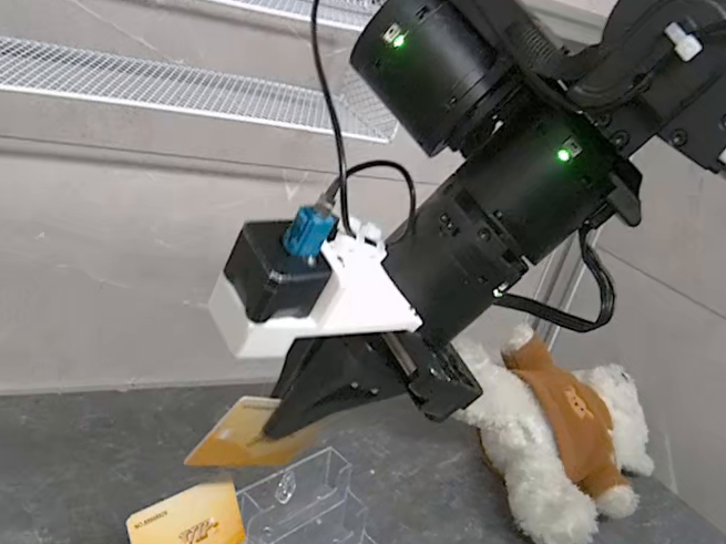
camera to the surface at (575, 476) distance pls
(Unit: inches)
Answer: Approx. 29.6 in.
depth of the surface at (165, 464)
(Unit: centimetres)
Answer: Approx. 63.7 cm.
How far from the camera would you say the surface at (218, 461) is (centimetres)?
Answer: Approx. 44.0 cm.
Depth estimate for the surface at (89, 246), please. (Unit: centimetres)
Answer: Approx. 69.2 cm.
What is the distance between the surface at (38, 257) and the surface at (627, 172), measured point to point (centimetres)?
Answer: Approx. 52.6 cm.
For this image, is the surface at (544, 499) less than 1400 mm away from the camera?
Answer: Yes.
